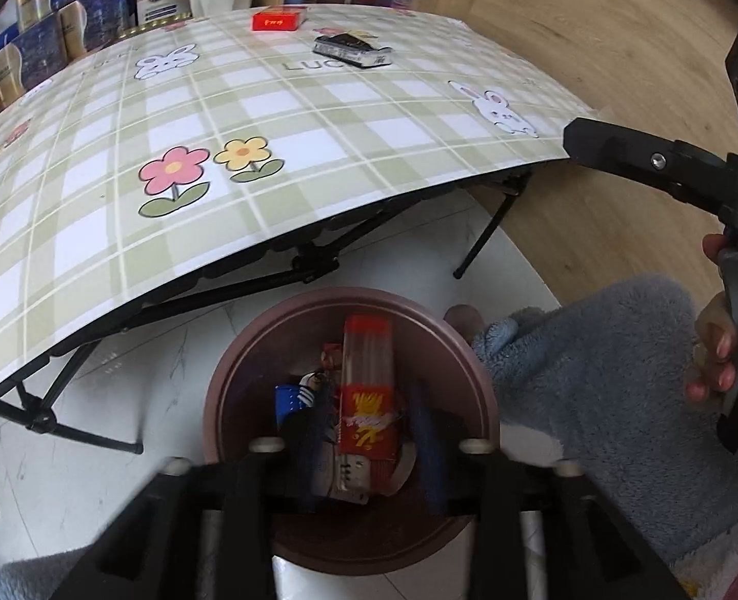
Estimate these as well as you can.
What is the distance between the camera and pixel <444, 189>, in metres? 0.169 m.
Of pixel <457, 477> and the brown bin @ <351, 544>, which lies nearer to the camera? Pixel <457, 477>.
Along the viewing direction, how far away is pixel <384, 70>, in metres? 0.237 m.
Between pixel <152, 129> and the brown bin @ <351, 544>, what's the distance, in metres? 0.368 m.
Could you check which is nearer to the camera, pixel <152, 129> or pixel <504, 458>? Pixel <504, 458>.
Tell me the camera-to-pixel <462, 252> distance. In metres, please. 0.799 m.
